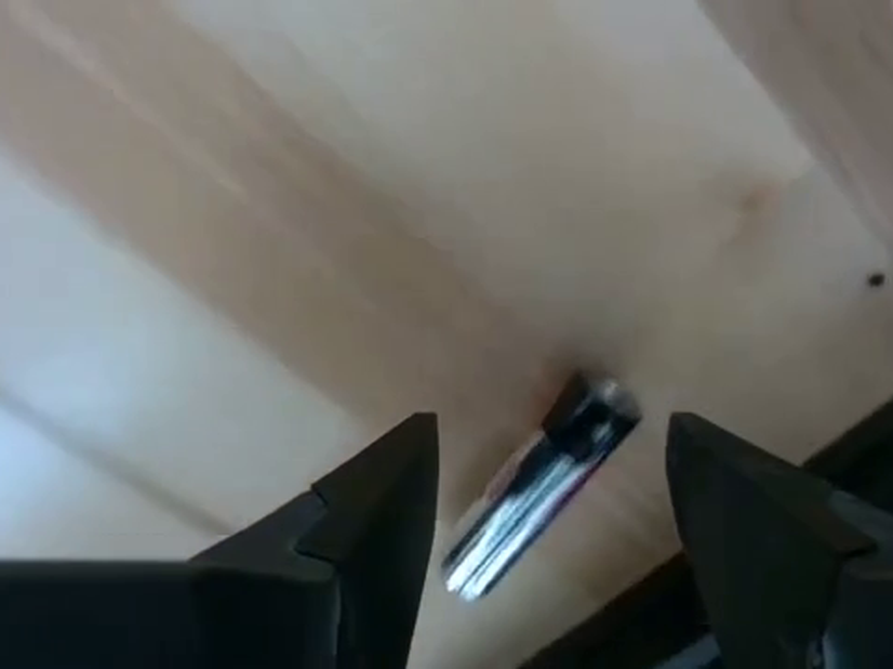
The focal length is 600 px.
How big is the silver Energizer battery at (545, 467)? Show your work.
Actual span ≈ 5.3 cm
Edge pixels: (445, 582), (618, 384)
Span in the image = √((618 − 445)² + (582 − 384)²) = 263 px
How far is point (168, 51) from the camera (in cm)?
8.7
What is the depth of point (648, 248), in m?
0.10
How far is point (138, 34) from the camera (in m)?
0.09
